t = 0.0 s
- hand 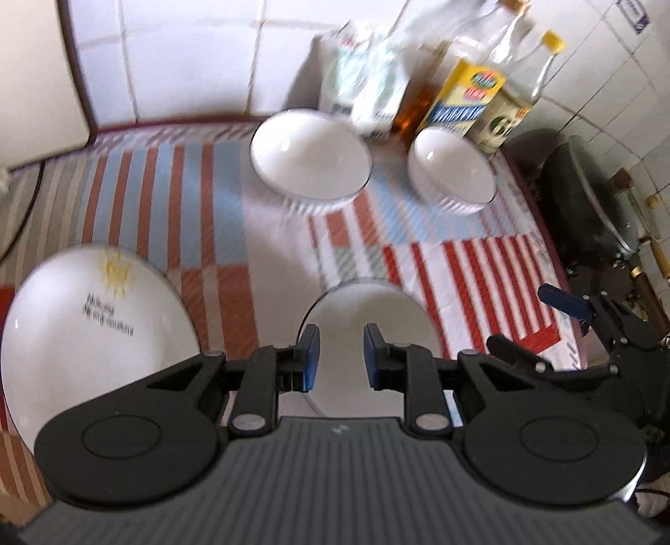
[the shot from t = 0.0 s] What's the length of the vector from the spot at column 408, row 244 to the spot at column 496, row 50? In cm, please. 26.7 centimetres
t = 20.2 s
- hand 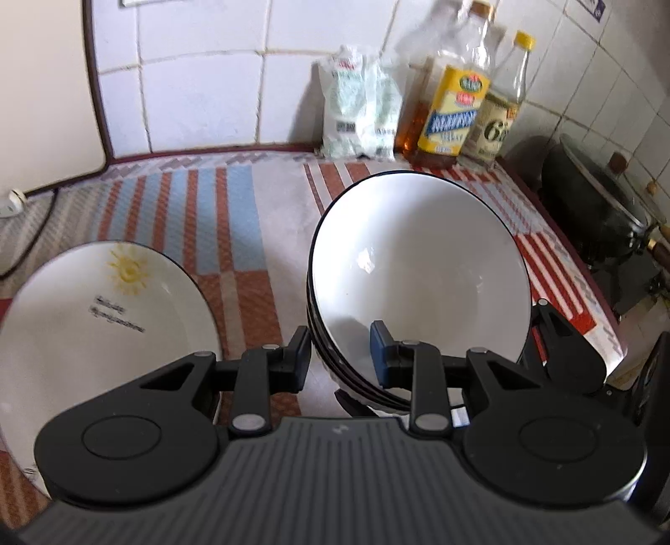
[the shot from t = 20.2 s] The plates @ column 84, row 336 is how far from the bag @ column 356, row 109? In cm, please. 37.6 centimetres
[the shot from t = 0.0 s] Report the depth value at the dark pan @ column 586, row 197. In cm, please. 37.2 centimetres
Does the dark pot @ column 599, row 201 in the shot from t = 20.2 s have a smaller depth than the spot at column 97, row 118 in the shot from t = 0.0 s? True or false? false
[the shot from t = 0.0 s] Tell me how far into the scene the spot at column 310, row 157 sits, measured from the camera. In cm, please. 32.1 centimetres
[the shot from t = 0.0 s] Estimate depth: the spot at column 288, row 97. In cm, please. 36.1 centimetres
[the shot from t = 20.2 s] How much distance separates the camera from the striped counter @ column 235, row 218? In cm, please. 30.6 centimetres
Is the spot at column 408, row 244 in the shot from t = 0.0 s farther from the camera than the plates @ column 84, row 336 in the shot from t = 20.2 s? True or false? true
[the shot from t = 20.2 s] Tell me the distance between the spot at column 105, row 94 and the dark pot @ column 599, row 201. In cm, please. 72.3 centimetres
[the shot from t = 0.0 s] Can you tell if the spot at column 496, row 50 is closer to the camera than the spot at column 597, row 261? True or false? true
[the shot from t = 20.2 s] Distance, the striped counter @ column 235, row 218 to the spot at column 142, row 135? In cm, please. 19.5 centimetres
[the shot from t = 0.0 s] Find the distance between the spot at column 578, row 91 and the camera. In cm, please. 39.0 centimetres
